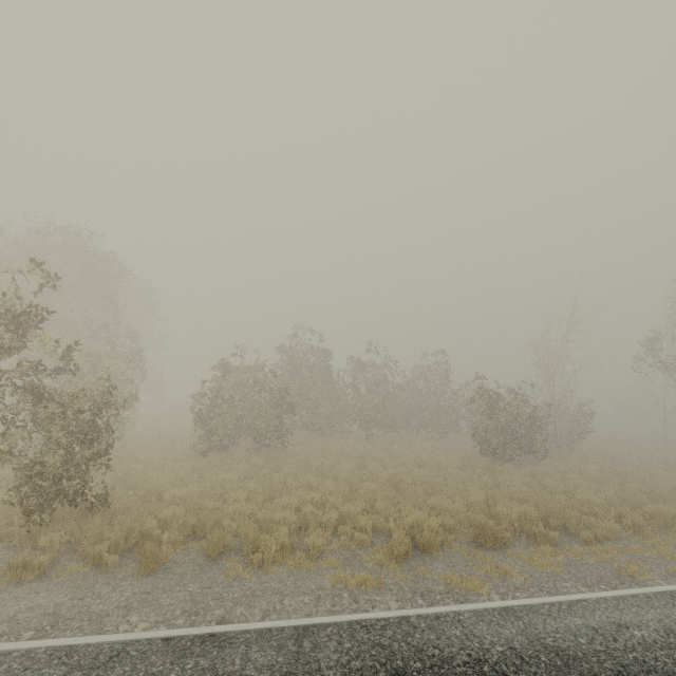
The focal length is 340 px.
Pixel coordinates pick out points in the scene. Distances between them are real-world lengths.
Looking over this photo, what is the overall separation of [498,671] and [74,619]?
6065 mm

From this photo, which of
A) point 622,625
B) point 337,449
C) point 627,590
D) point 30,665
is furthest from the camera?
point 337,449

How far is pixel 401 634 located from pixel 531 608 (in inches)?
98.1

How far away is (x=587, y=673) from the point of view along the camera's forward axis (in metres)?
4.32

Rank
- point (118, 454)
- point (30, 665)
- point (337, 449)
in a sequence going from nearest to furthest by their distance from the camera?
point (30, 665) < point (118, 454) < point (337, 449)

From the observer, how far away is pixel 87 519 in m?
8.22

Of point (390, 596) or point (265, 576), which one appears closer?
point (390, 596)

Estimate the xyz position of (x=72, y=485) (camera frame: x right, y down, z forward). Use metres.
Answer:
(-6.29, 3.49, 8.00)

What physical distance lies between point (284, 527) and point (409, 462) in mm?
11227

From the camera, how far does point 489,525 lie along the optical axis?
8328mm

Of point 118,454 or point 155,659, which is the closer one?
point 155,659

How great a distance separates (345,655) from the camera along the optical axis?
175 inches

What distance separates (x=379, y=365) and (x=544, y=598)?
1849 cm

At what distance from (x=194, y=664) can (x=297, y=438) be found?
18.9 meters

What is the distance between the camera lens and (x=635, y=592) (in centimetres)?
642

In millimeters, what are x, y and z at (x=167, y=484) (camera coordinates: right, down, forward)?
(-5303, 4548, 10508)

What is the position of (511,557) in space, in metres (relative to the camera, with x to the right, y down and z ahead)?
(4.07, 5.13, 7.91)

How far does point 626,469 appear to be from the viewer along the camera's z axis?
58.4 feet

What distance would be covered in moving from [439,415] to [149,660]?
24.0 m

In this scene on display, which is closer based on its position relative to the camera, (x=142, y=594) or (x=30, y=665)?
(x=30, y=665)

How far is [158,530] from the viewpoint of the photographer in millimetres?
7641

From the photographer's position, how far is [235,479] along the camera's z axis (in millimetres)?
12688

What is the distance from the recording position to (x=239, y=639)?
4656 mm
